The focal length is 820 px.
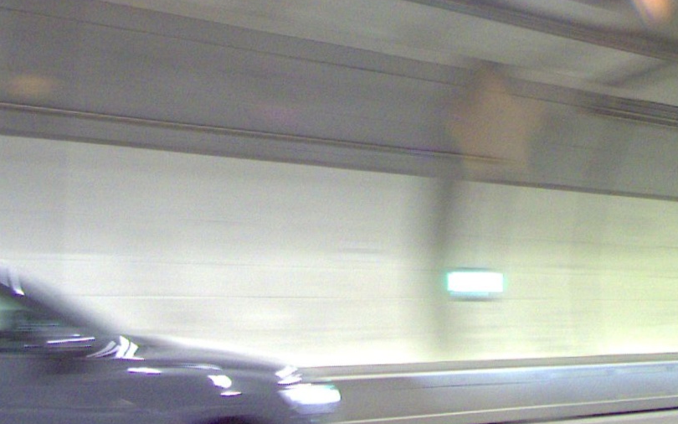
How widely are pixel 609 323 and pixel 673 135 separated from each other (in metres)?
3.62

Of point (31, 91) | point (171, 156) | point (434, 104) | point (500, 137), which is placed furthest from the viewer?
point (500, 137)

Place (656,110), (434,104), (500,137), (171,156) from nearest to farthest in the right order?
(171,156) → (434,104) → (500,137) → (656,110)

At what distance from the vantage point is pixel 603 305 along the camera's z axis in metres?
15.7

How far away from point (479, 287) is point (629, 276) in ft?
12.4

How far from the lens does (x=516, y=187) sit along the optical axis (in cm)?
1448

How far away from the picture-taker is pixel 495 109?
1354 centimetres

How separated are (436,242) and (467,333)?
1.60 meters

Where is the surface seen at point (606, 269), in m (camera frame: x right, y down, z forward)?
(5.20, 1.06, 15.72)

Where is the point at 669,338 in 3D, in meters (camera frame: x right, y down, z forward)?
(6.68, 2.44, 16.21)

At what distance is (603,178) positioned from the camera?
50.4 ft

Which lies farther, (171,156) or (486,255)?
(486,255)

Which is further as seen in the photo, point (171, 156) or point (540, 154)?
point (540, 154)

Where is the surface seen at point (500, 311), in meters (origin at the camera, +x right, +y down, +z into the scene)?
(2.89, 1.69, 14.39)

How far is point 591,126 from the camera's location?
576 inches

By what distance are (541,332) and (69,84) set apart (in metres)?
8.85

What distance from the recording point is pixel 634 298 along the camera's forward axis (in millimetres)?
16057

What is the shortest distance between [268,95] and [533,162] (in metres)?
5.15

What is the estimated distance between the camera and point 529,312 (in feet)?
48.2

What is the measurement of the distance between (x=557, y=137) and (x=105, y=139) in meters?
7.62

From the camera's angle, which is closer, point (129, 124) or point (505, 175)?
point (129, 124)

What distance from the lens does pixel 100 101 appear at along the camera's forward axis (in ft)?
35.9

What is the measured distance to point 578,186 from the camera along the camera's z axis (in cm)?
1511
